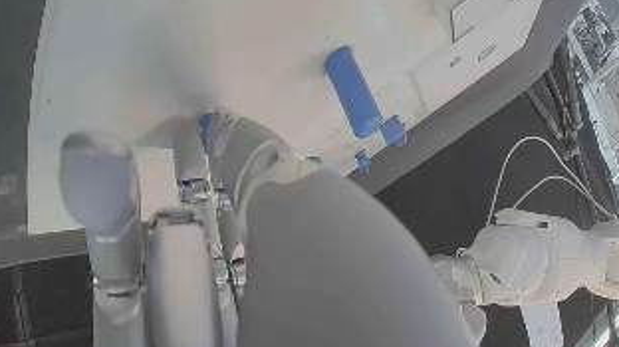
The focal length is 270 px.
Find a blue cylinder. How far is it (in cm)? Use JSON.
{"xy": [366, 119], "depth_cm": 12.6}
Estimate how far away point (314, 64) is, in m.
0.153
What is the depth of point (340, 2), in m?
0.118
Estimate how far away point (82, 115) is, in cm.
9.1
